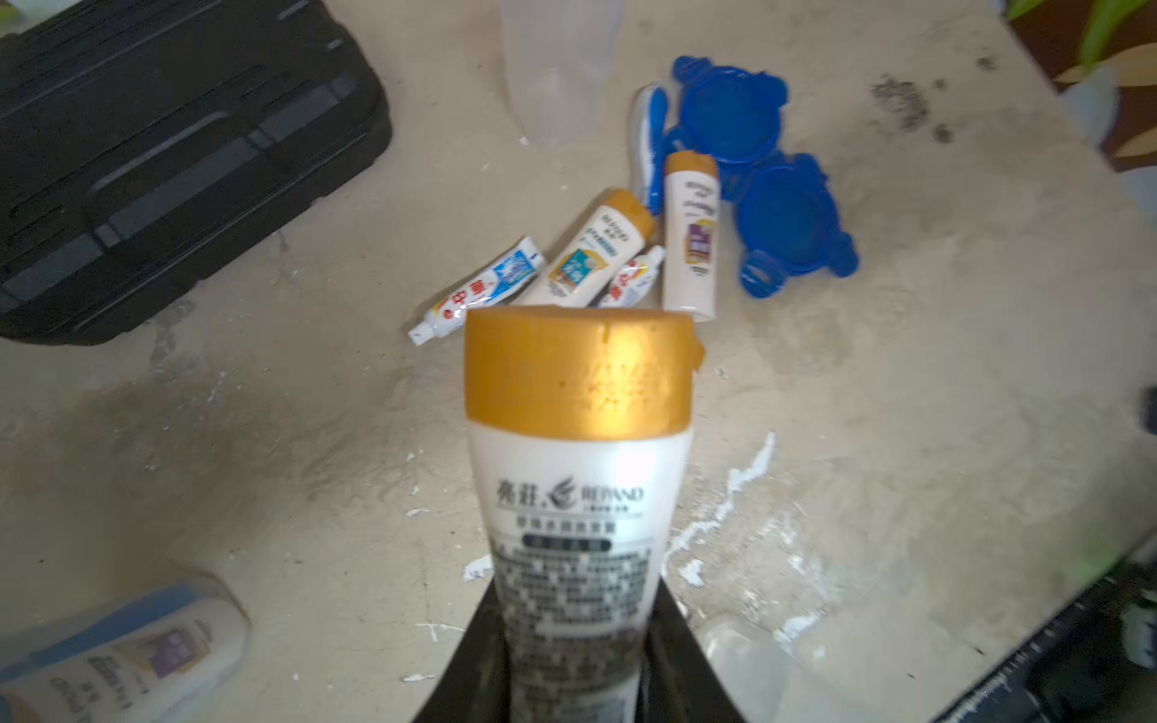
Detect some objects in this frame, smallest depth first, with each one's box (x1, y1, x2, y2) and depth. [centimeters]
- clear plastic cup: [696, 615, 885, 723], 26.1 cm
- toothpaste tube: [409, 237, 546, 346], 28.2 cm
- toothpaste tube: [597, 245, 665, 308], 28.8 cm
- blue plastic lid: [735, 154, 859, 298], 31.8 cm
- blue plastic lid: [673, 56, 788, 164], 33.5 cm

